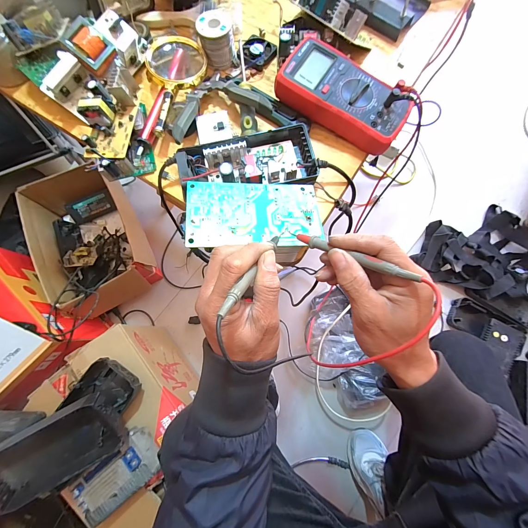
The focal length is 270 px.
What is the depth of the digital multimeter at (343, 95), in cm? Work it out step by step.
Opposite edges: (284, 61), (398, 133)
Real size ≈ 19.0 cm
Size in the image = √((398 − 284)² + (133 − 61)²) = 135 px
Depth = focal length × real size ÷ size in the image = 270 × 19.0 ÷ 135 = 38.0 cm
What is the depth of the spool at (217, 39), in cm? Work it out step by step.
Opposite edges: (211, 9), (219, 70)
Real size ≈ 9.5 cm
Size in the image = √((219 − 211)² + (70 − 9)²) = 62 px
Depth = focal length × real size ÷ size in the image = 270 × 9.5 ÷ 62 = 41.4 cm
